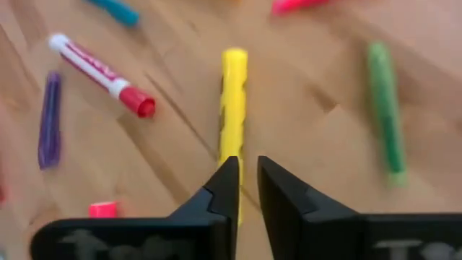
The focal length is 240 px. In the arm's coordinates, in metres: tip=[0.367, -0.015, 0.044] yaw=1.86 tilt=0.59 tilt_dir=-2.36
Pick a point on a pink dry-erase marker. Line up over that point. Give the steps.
Pink dry-erase marker: pixel (140, 103)
Going straight down, the gripper lands at: (269, 166)
Gap right in the picture ≈ -0.092 m
Gap up in the picture ≈ 0.045 m
Picture right, in the arm's axes = (cos(yaw), sin(yaw)) = (cos(1.86), sin(1.86)) = (-0.285, 0.958)
Picture up, in the arm's axes = (-sin(yaw), cos(yaw)) = (-0.958, -0.285)
Move = gap right · picture right + gap up · picture up = -0.092 · (-0.285, 0.958) + 0.045 · (-0.958, -0.285) = (-0.017, -0.101) m
New position = tip + move = (0.367, -0.015) + (-0.017, -0.101) = (0.350, -0.116) m
Length of the move = √((-0.017)² + (-0.101)²) = 0.102 m
Lined up already (within 0.02 m)? 0.102 ≥ 0.02, so no
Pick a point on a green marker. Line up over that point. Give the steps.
Green marker: pixel (382, 79)
Going straight down, the gripper lands at: (269, 166)
Gap right in the picture ≈ 0.074 m
Gap up in the picture ≈ 0.056 m
Picture right, in the arm's axes = (cos(yaw), sin(yaw)) = (cos(1.86), sin(1.86)) = (-0.285, 0.958)
Picture up, in the arm's axes = (-sin(yaw), cos(yaw)) = (-0.958, -0.285)
Move = gap right · picture right + gap up · picture up = 0.074 · (-0.285, 0.958) + 0.056 · (-0.958, -0.285) = (-0.075, 0.055) m
New position = tip + move = (0.367, -0.015) + (-0.075, 0.055) = (0.292, 0.040) m
Length of the move = √((-0.075)² + 0.055²) = 0.093 m
Lined up already (within 0.02 m)? 0.093 ≥ 0.02, so no
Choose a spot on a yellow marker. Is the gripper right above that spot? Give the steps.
Yellow marker: pixel (234, 55)
Going straight down, the gripper lands at: (269, 166)
Gap right in the picture ≈ -0.019 m
Gap up in the picture ≈ 0.076 m
Picture right, in the arm's axes = (cos(yaw), sin(yaw)) = (cos(1.86), sin(1.86)) = (-0.285, 0.958)
Picture up, in the arm's axes = (-sin(yaw), cos(yaw)) = (-0.958, -0.285)
Move = gap right · picture right + gap up · picture up = -0.019 · (-0.285, 0.958) + 0.076 · (-0.958, -0.285) = (-0.067, -0.040) m
New position = tip + move = (0.367, -0.015) + (-0.067, -0.040) = (0.300, -0.055) m
Length of the move = √((-0.067)² + (-0.040)²) = 0.078 m
Lined up (within 0.02 m)? 0.078 ≥ 0.02, so no
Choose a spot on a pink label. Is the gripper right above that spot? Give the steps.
Pink label: pixel (79, 50)
Going straight down, the gripper lands at: (269, 166)
Gap right in the picture ≈ -0.156 m
Gap up in the picture ≈ 0.096 m
Picture right, in the arm's axes = (cos(yaw), sin(yaw)) = (cos(1.86), sin(1.86)) = (-0.285, 0.958)
Picture up, in the arm's axes = (-sin(yaw), cos(yaw)) = (-0.958, -0.285)
Move = gap right · picture right + gap up · picture up = -0.156 · (-0.285, 0.958) + 0.096 · (-0.958, -0.285) = (-0.048, -0.177) m
New position = tip + move = (0.367, -0.015) + (-0.048, -0.177) = (0.319, -0.192) m
Length of the move = √((-0.048)² + (-0.177)²) = 0.183 m
Lined up (within 0.02 m)? 0.183 ≥ 0.02, so no
